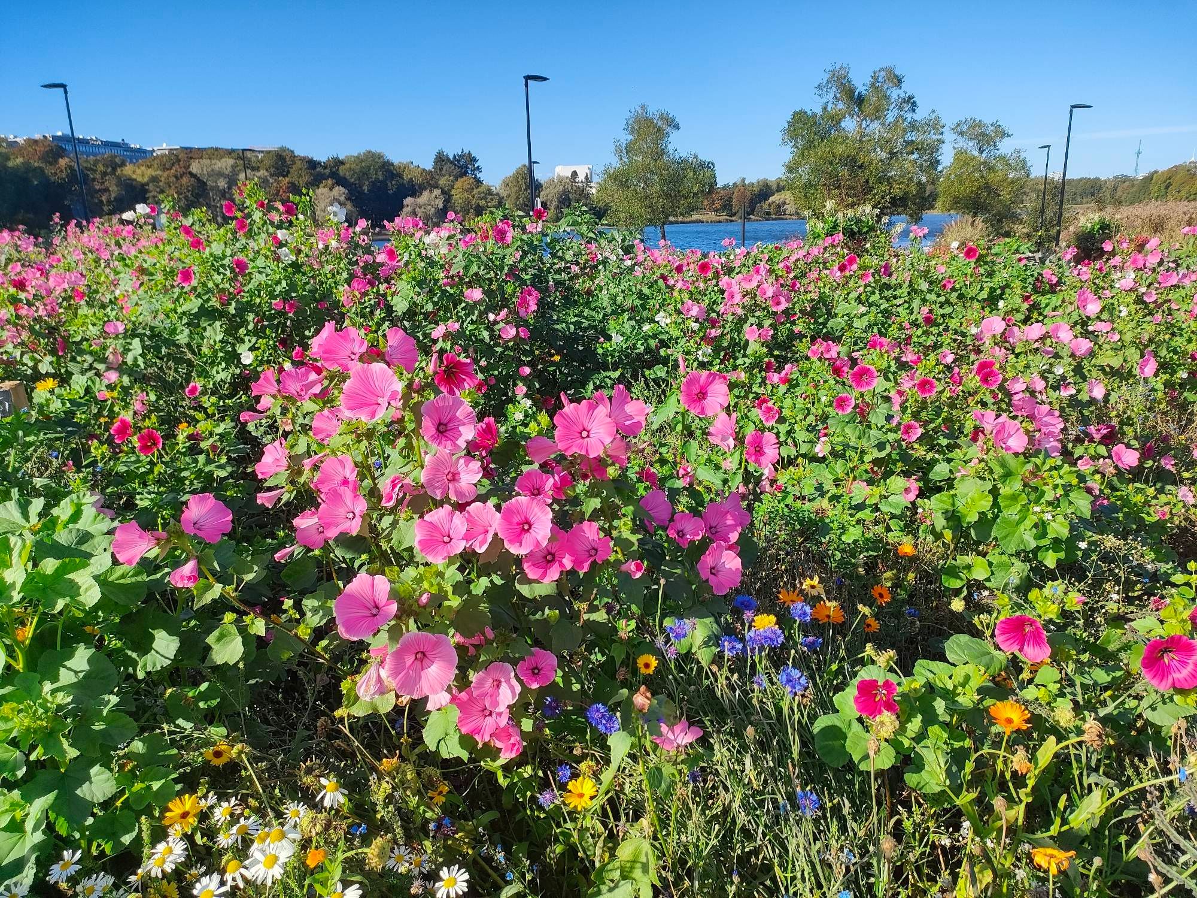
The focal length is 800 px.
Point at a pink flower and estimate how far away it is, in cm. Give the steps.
Location: (421, 665)
Edges: (390, 680), (455, 649)
Apparent size = √((455 − 390)² + (680 − 649)²) = 72 px
Actual size ≈ 7.5 cm
Depth = focal length × actual size / apparent size = 800 × 7.5 / 72 = 83.3 cm
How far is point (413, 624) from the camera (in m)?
0.84
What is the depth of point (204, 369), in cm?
114.3
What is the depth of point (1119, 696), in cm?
86.8
